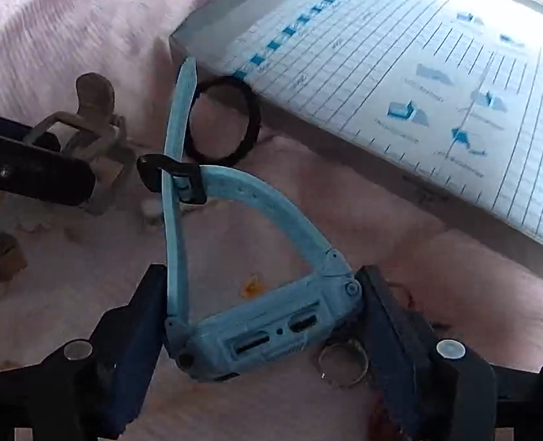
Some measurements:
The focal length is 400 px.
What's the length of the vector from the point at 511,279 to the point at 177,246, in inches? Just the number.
6.2
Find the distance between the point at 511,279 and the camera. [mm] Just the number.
167
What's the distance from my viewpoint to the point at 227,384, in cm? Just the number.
13.9
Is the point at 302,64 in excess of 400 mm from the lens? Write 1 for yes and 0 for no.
0
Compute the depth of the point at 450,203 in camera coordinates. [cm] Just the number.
17.1
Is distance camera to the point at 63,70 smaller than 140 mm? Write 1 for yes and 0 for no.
0
